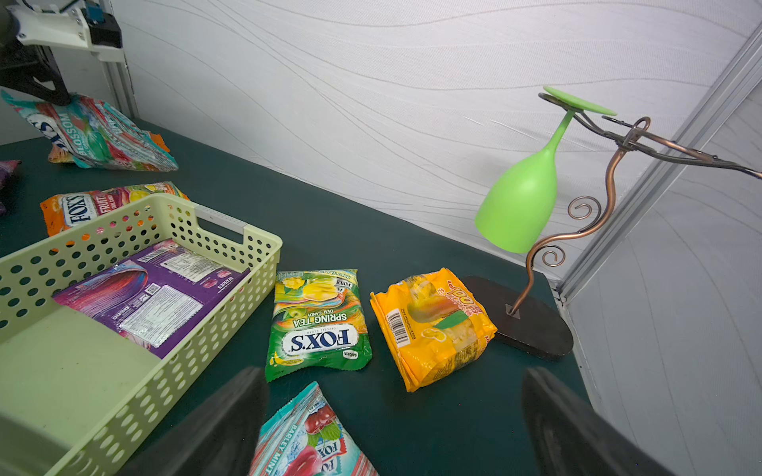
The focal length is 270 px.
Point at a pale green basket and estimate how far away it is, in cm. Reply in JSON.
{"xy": [88, 390], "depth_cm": 26.6}
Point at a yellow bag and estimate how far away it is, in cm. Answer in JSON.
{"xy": [437, 328], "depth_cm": 38.2}
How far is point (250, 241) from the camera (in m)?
0.390
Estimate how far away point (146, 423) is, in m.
0.248
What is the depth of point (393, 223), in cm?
67.2
